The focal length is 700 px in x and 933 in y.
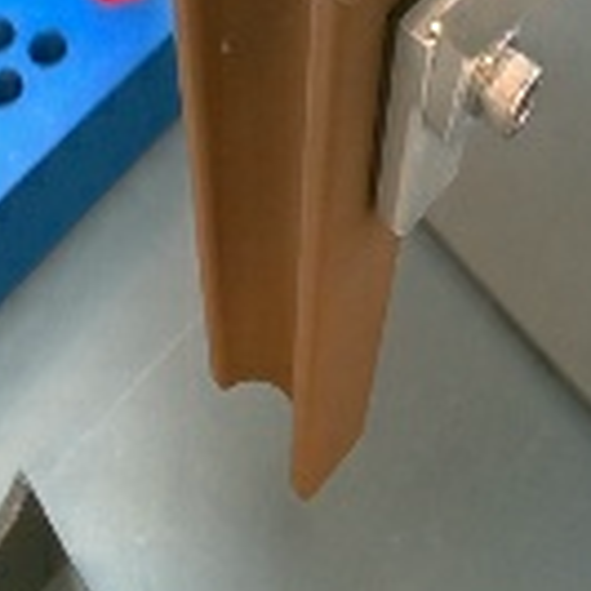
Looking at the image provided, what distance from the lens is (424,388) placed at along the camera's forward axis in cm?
33.3

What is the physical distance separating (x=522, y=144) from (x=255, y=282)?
0.622 ft

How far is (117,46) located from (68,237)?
76 mm

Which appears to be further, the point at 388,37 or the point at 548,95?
the point at 548,95

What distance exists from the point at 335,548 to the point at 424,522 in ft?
0.132

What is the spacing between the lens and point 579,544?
312 mm

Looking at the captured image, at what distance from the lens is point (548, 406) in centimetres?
33.5

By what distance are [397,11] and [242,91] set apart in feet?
0.175

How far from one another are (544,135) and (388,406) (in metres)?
0.121

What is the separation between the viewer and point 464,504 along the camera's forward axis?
314 millimetres

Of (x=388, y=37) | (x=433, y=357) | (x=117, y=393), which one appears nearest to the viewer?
(x=388, y=37)

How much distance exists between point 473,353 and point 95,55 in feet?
0.698

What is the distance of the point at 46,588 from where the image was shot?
27.8cm

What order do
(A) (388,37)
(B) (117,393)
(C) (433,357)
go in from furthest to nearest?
(C) (433,357) > (B) (117,393) > (A) (388,37)

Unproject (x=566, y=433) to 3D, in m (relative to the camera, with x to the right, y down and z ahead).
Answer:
(0.127, 0.048, 0.330)

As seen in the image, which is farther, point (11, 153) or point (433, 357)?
point (433, 357)

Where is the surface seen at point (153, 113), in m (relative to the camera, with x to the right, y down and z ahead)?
(-0.075, -0.072, 0.359)

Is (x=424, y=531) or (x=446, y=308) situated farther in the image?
(x=446, y=308)

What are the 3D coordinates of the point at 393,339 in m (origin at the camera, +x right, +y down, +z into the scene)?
(0.047, 0.016, 0.341)

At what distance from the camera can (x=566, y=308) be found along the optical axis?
32.9cm

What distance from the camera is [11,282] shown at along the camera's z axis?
0.328 meters

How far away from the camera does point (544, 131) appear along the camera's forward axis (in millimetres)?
326

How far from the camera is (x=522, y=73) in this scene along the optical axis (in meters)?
0.103
